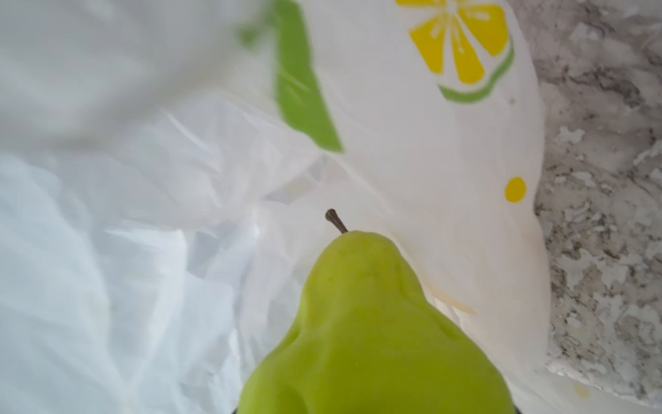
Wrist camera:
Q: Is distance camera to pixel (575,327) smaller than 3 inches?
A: Nope.
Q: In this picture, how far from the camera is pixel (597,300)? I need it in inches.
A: 6.5 inches.
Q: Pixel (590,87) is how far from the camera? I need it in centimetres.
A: 18.1 centimetres.
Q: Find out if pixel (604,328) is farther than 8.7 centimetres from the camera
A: Yep.
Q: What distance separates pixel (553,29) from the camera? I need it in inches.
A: 8.0 inches.
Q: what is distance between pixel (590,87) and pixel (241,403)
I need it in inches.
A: 9.3 inches.
